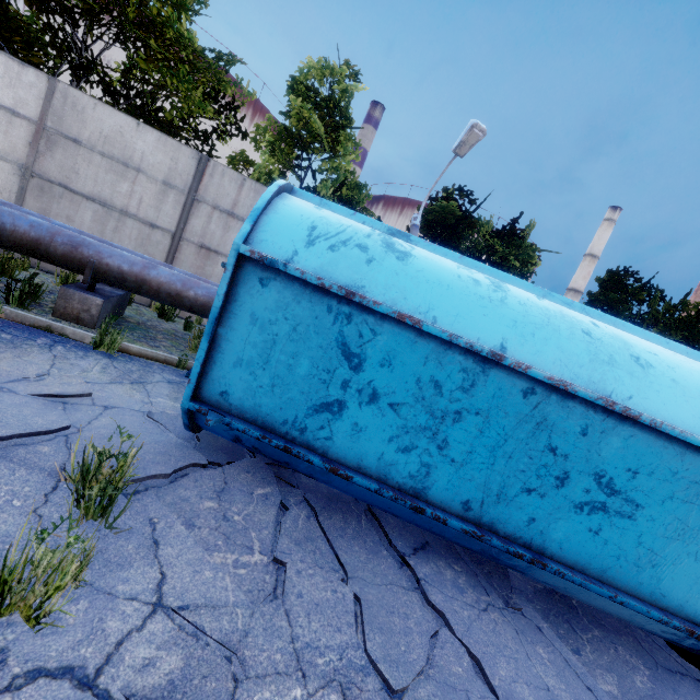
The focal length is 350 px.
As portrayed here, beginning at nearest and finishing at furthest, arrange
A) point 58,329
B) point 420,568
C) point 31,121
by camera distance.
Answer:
point 420,568
point 58,329
point 31,121

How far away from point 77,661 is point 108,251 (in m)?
5.45

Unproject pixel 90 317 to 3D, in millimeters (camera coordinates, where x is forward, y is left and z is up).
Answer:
(5449, 4044, 502)

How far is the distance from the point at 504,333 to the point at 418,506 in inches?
59.3

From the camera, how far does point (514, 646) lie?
8.71 feet

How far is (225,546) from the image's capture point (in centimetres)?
246

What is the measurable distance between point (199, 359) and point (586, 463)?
3.07 meters

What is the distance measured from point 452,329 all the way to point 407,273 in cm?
57

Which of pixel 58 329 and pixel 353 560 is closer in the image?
pixel 353 560

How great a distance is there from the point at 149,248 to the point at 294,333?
7.08 metres

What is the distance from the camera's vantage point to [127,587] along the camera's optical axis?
6.35 feet

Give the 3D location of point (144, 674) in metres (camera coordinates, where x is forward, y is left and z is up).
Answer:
(1.59, 0.93, -1.47)

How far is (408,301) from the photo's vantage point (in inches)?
104

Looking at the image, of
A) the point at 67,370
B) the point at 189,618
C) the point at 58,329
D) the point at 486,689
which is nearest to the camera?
the point at 189,618

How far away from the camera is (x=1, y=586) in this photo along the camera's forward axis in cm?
149

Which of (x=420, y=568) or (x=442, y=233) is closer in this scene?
(x=420, y=568)

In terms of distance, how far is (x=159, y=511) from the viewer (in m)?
2.54

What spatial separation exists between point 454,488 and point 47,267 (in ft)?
30.4

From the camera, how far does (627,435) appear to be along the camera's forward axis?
254 cm

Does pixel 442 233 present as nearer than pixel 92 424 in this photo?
No

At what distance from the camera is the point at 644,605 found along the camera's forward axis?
8.80 ft

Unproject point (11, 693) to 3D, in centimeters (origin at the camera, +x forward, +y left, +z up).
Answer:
(137, 133, -135)

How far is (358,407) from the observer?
2771 millimetres
